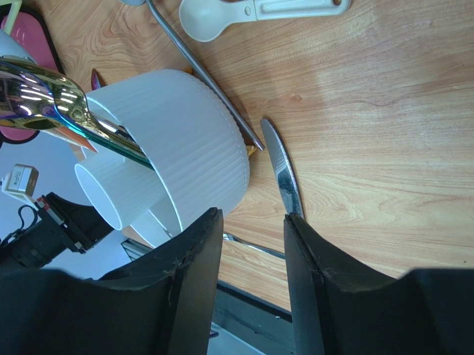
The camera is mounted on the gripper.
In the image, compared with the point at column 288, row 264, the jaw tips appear higher.
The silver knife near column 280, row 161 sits 0.119 m from the gripper's fingertips.
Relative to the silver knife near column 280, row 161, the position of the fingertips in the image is lower.
